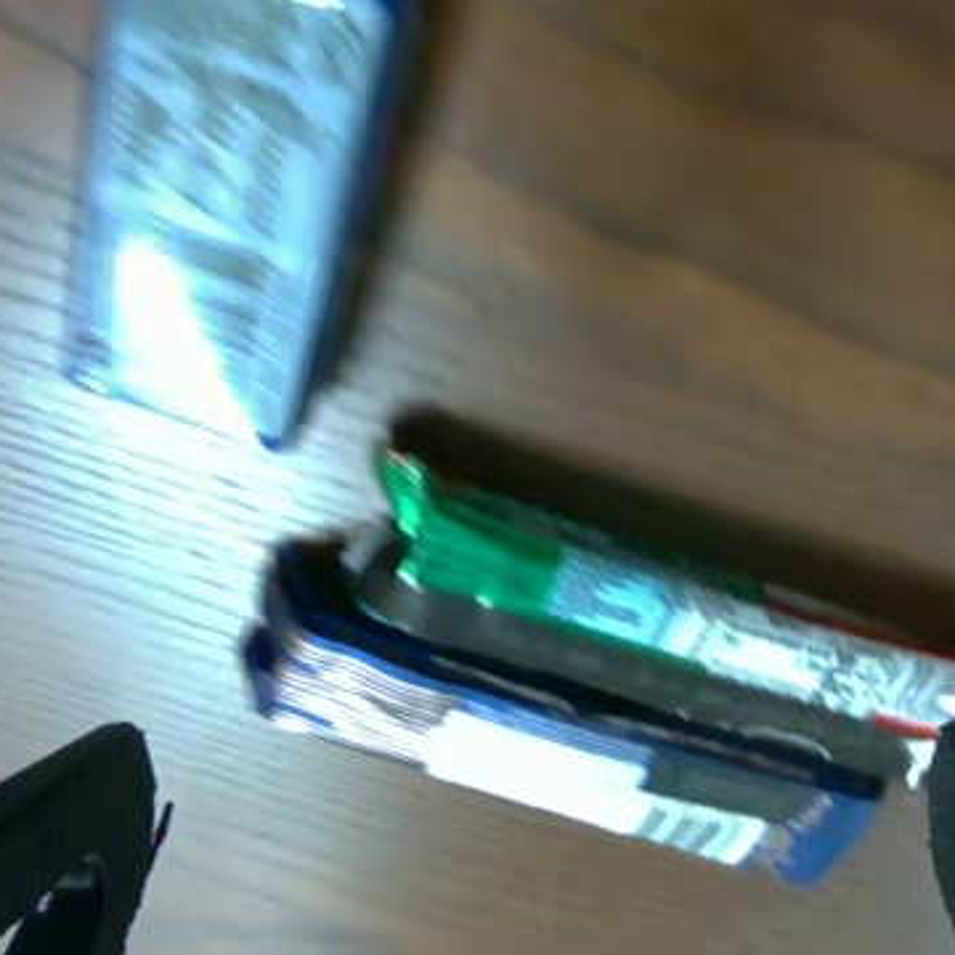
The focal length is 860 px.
Suppose you drive the end effector forward by 4cm. Would you still come up short of the green bar near [696, 598]? Answer yes or no. Yes
How far is the blue bar near [569, 736] from the end of the gripper fingers in cm? 7.6
Tell me whether the green bar near [696, 598] is left or right of the end effector. right
